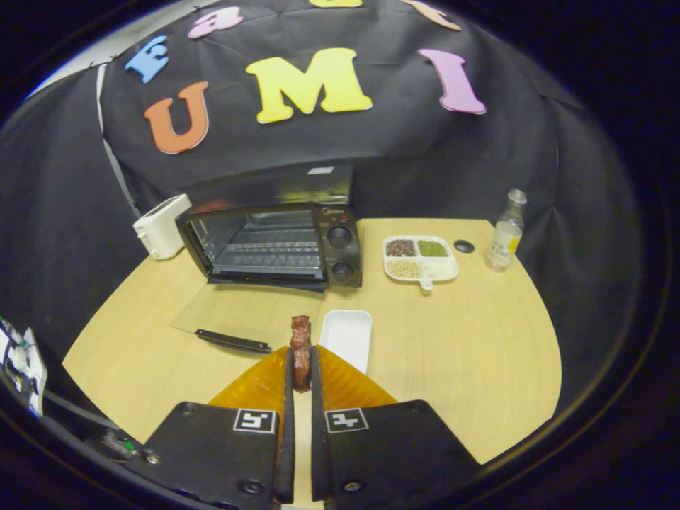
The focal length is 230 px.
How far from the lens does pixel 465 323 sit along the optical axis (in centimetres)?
34.0

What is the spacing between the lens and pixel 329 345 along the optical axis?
1.059 feet

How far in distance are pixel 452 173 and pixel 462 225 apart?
0.663 ft

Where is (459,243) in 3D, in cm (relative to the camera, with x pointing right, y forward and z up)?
(31.0, 52.9, 3.5)

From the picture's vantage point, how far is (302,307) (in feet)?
1.34

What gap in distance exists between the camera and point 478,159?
57.7cm

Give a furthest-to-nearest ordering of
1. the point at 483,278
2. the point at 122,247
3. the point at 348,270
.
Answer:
1. the point at 122,247
2. the point at 483,278
3. the point at 348,270

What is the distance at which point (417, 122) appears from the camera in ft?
1.78

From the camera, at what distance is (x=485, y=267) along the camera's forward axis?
17.60 inches

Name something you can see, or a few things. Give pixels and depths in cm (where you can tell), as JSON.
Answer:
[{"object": "small dark disc", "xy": [464, 246], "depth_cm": 51.4}, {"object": "dark handle", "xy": [234, 341], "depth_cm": 31.0}, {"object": "black toaster oven", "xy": [276, 244], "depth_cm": 52.1}, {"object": "white toaster", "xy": [161, 227], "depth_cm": 53.9}, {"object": "wooden table", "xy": [467, 347], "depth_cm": 29.9}, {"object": "clear bottle", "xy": [505, 234]}]

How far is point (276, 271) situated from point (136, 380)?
424mm

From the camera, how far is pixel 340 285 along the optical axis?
0.42 metres

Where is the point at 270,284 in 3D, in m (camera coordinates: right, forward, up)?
(-0.137, 0.435, -0.067)

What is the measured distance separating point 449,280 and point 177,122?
3.308 feet

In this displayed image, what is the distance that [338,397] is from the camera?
0.08 metres

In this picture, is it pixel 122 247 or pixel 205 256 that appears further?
pixel 122 247

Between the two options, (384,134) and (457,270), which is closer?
(457,270)

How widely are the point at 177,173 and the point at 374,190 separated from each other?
2.409 ft
